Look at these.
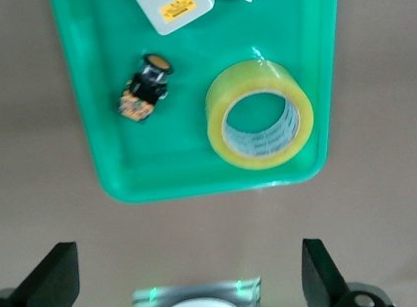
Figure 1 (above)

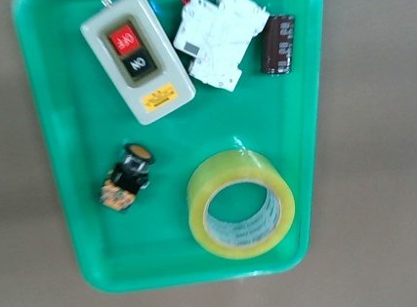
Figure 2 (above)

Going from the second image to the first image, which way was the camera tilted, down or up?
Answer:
Down.
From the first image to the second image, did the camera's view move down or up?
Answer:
Up.
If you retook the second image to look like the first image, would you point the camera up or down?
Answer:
Down.
